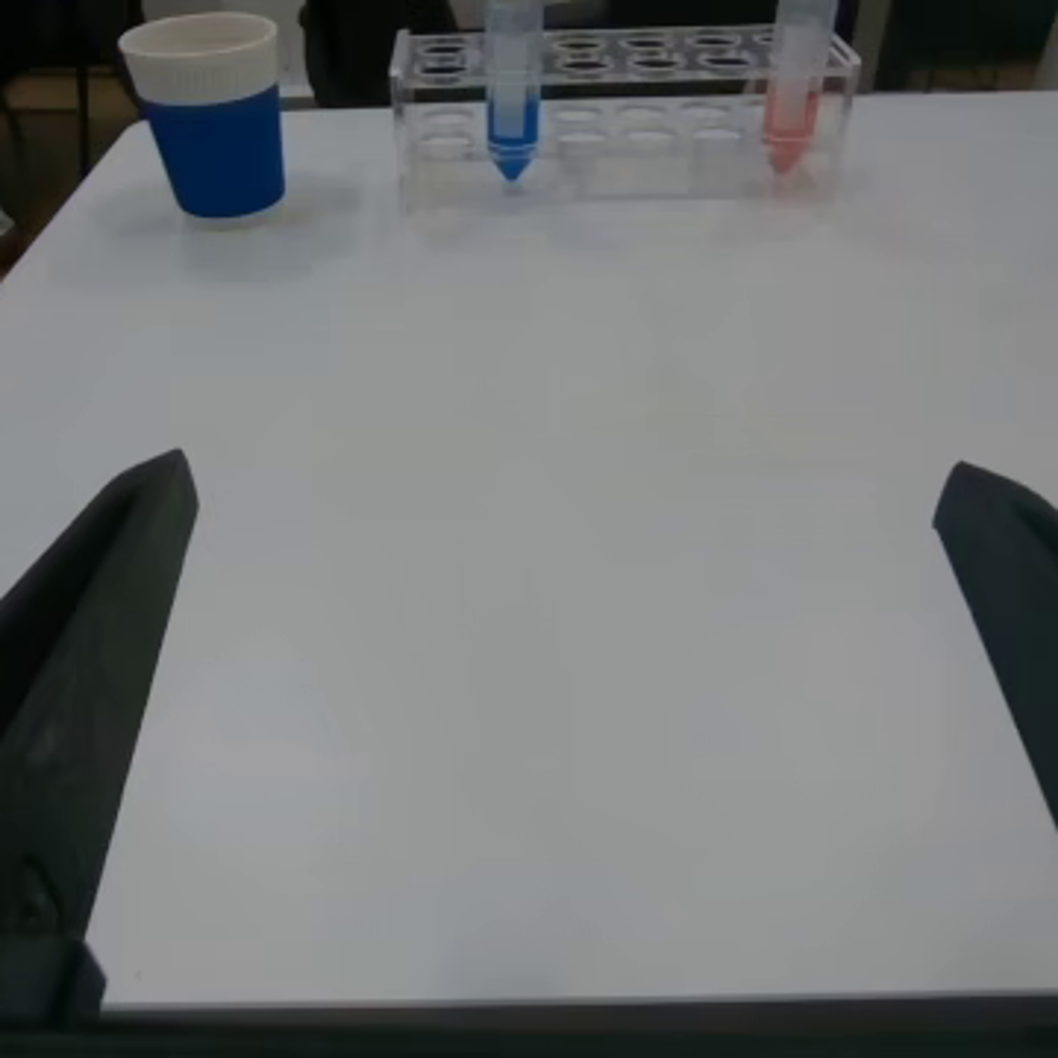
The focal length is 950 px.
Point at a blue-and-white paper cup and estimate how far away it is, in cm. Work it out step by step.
Pixel: (201, 57)
Edges: (150, 123), (276, 111)
Size in the image = sqrt((276 - 150)^2 + (123 - 111)^2) = 127 px
True size ≈ 6.2 cm
Depth = focal length * true size / size in the image = 950 * 6.2 / 127 = 46.4 cm
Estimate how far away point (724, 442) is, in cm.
36.0
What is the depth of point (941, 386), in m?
0.383
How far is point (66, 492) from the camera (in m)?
0.349
